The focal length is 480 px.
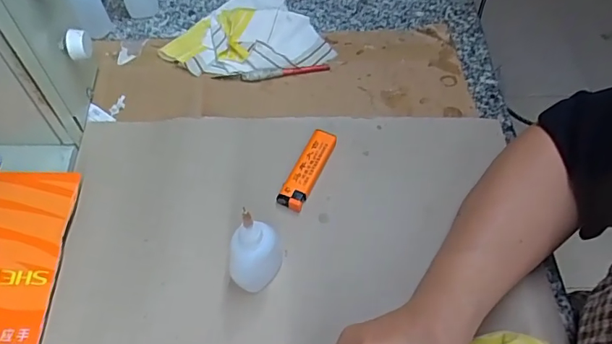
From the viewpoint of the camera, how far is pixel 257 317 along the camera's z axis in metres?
0.362

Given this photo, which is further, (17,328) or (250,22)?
(250,22)

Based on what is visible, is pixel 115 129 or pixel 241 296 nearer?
pixel 241 296

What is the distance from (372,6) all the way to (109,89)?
31.3 cm

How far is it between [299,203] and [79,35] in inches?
9.22

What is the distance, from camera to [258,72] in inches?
19.41

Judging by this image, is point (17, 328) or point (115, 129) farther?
point (115, 129)

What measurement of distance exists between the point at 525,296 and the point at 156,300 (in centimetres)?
29.2

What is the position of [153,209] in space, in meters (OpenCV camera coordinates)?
(-0.131, 0.033, 0.413)

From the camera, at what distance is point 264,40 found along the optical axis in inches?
19.78

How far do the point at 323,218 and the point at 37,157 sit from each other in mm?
258

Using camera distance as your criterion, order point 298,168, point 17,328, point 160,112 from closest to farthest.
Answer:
point 17,328 → point 298,168 → point 160,112

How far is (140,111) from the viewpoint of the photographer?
1.538 ft

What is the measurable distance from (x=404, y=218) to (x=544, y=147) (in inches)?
4.95

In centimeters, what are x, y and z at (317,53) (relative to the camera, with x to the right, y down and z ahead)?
(1.2, -12.7, 51.8)

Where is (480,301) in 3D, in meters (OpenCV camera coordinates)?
(0.114, 0.084, 0.314)

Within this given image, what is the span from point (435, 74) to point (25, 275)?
0.418 meters

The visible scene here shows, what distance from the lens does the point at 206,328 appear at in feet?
1.179

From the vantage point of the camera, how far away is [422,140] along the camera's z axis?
46.1cm

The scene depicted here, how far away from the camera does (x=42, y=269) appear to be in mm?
366

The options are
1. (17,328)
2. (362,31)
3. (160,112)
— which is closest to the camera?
(17,328)

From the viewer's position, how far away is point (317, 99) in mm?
486

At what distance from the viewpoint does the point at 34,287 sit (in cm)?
36.0
